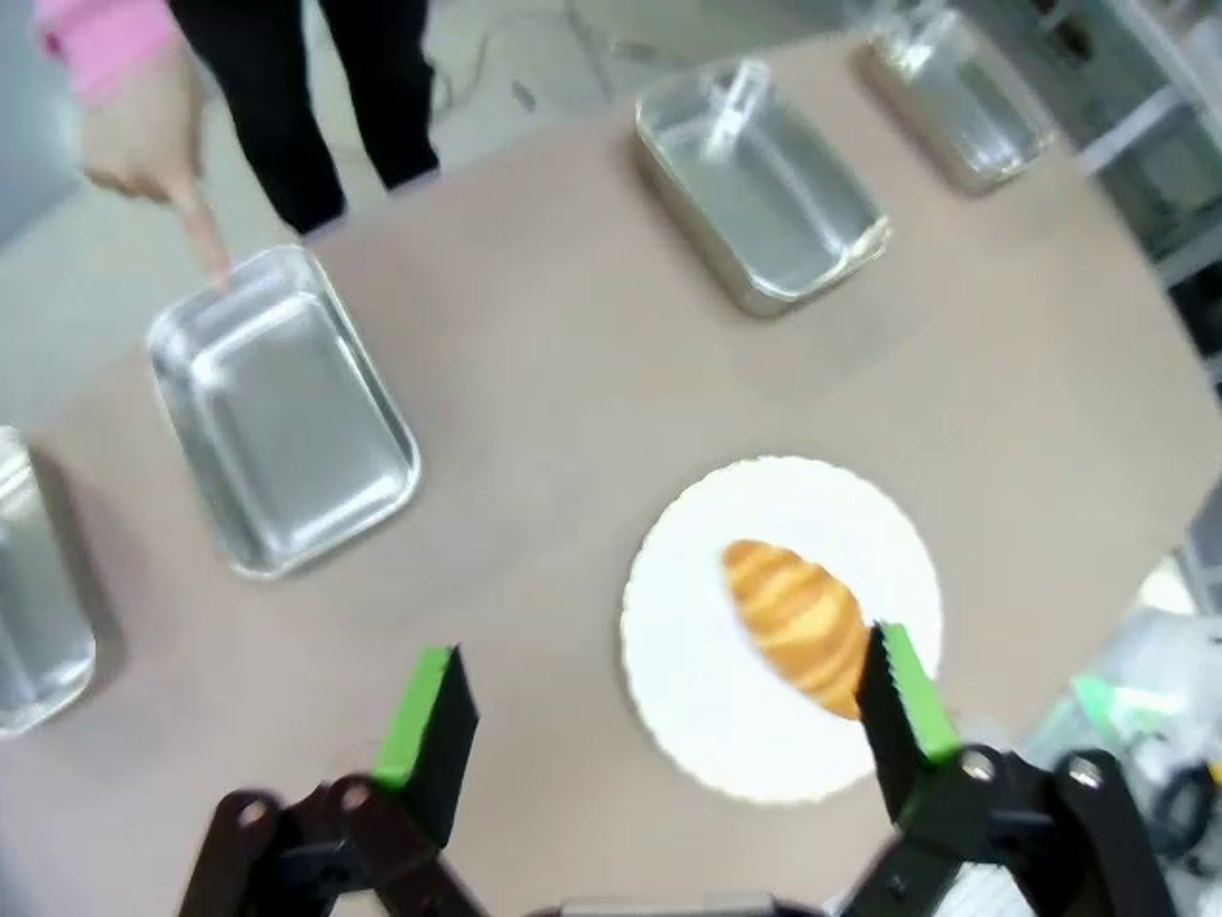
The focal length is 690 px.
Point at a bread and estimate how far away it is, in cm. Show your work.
Position in the image: (799, 616)
Endpoints: (764, 656), (846, 586)
Size in the image = √((846 - 764)² + (656 - 586)²) = 108 px
Physical size ≈ 6.6 cm
Distance from the camera = focal length · physical size / size in the image = 690 · 6.6 / 108 = 42.2 cm
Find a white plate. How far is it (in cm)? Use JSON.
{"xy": [711, 698], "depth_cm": 41.5}
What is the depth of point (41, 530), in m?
0.370
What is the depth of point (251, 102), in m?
0.793
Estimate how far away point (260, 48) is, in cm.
69.2
